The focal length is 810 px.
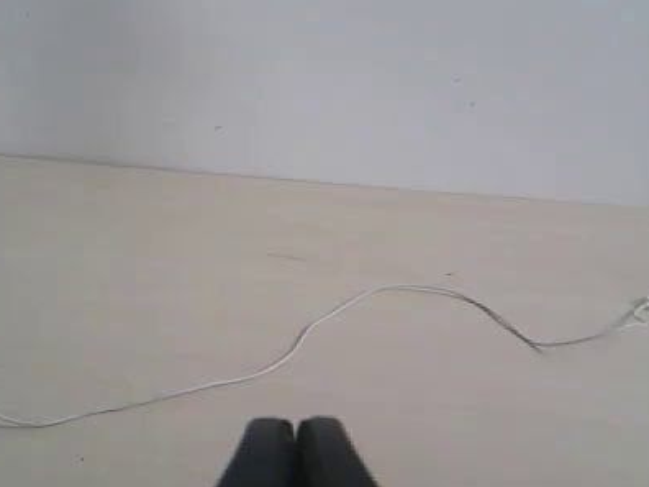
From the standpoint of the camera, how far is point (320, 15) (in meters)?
0.635

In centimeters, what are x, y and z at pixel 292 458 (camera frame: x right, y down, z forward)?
(-0.4, 2.7, 10.1)

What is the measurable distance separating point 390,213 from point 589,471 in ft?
0.950

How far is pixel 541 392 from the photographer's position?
456mm

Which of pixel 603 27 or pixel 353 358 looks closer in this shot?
pixel 353 358

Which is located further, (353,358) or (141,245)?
(141,245)

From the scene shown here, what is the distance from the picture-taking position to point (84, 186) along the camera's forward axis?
0.642 metres

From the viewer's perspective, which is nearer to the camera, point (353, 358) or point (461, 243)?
point (353, 358)

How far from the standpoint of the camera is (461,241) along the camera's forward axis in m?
0.615

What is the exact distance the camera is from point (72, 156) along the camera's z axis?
28.12 inches

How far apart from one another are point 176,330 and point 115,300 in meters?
0.050

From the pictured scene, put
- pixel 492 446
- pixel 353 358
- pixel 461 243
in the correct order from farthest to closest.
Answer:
pixel 461 243 → pixel 353 358 → pixel 492 446

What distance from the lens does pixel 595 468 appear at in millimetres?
406

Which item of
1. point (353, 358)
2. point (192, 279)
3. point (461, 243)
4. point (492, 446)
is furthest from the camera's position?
point (461, 243)

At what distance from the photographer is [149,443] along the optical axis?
388mm

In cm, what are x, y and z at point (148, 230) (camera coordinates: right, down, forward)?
(-12.9, -1.0, 58.4)

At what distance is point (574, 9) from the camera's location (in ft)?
2.031

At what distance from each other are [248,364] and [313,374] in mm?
37

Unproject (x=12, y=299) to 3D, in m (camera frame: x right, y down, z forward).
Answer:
(-0.190, 0.034, 0.487)

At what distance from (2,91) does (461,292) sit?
428 mm

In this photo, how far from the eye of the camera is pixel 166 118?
27.13 inches

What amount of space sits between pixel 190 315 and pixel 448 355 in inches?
6.16

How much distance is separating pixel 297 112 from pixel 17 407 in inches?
14.20
